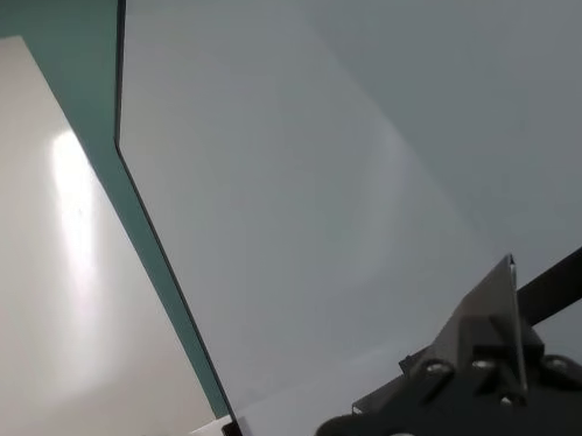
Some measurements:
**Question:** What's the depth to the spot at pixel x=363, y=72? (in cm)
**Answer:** 40.1 cm.

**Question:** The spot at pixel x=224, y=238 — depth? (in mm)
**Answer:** 715 mm.

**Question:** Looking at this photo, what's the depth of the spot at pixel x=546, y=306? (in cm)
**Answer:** 32.1 cm.

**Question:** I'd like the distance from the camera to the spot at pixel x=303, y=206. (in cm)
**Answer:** 52.3 cm.

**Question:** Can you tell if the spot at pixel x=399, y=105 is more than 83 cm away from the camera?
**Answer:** No.

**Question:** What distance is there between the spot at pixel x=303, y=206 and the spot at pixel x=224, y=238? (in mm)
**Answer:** 209 mm.

